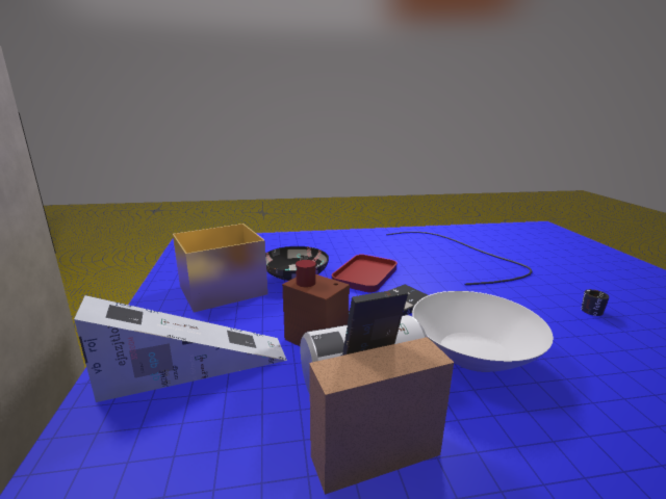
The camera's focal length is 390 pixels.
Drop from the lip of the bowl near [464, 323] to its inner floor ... 0.04 meters
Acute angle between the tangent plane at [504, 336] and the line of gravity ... 49°
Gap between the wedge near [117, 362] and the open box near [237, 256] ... 0.10 meters
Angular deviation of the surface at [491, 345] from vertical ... 89°
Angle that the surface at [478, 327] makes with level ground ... 40°
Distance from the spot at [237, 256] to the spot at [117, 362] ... 0.22 meters
